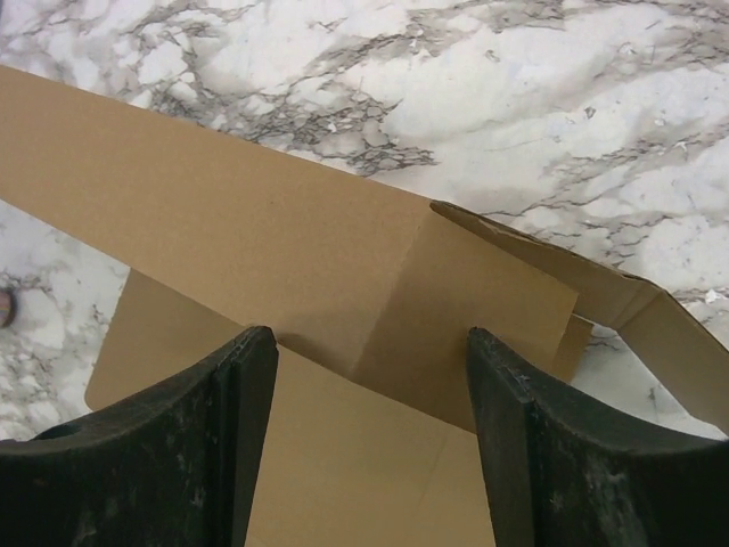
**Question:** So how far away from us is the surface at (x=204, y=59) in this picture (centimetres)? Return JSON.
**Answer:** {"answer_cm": 44.7}

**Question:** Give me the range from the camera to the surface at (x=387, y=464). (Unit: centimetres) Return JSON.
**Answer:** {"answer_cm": 33.2}

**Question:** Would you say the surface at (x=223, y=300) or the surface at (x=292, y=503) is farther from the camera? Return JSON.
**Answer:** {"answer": "surface at (x=292, y=503)"}

